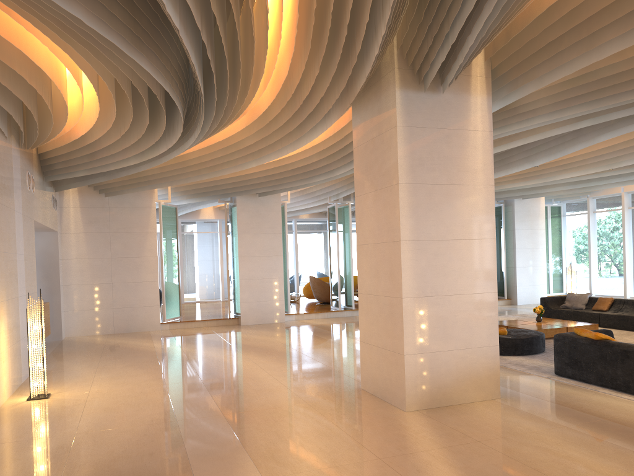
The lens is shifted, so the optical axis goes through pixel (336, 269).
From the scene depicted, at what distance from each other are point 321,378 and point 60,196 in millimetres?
9441

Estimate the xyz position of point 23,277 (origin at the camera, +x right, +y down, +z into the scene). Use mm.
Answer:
(-4958, 131, 8719)

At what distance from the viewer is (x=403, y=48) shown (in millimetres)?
5898

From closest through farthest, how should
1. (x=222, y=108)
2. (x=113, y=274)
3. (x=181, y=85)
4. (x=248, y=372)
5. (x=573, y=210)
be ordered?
(x=181, y=85), (x=222, y=108), (x=248, y=372), (x=113, y=274), (x=573, y=210)

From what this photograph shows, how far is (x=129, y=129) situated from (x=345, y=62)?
4.59m

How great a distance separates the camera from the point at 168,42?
530 cm

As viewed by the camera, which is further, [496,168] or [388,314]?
[496,168]

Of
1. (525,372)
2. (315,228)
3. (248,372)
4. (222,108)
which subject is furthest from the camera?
(315,228)

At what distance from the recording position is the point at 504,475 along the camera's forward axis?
4198 mm

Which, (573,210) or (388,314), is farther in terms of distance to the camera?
(573,210)

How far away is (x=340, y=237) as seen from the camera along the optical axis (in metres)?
17.1

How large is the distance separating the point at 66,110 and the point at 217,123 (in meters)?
2.41

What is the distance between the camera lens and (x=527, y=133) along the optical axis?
351 inches

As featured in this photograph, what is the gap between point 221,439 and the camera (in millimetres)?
5291

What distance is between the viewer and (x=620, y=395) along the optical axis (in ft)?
20.9

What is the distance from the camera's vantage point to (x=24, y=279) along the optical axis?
876cm

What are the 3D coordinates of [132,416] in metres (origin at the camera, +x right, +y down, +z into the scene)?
(-2.31, 1.66, 6.21)

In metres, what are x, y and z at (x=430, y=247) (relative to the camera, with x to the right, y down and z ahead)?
(1.05, -0.25, 6.12)

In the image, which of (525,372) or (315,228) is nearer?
(525,372)

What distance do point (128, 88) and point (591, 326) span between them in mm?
9386

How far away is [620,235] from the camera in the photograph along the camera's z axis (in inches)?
688

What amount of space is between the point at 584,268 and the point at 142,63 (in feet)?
57.2

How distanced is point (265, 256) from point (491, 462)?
449 inches
